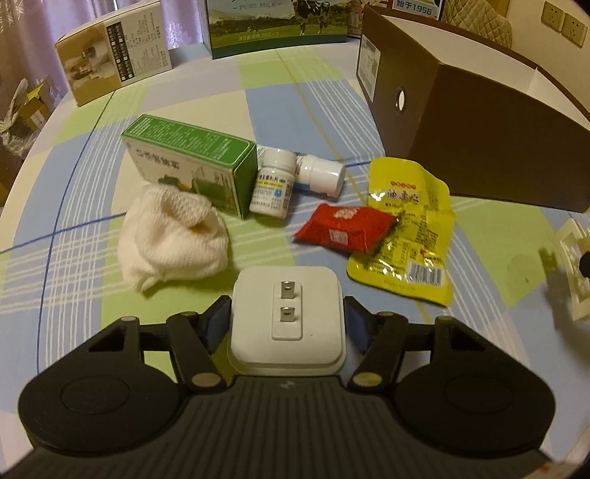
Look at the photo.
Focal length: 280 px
After the wrist spins the camera half a turn around its viewing axis, where would the white plug be relative to the white cloth ball: right or left?
Left.
A vertical line starts at the photo's centre and slides sideways. To reach a side edge without ever crossing the white cloth ball, which way should it slide, right or left?
Right.
Does a band rising from the image's bottom edge touch the white plug before it touches the white cloth ball?
Yes.
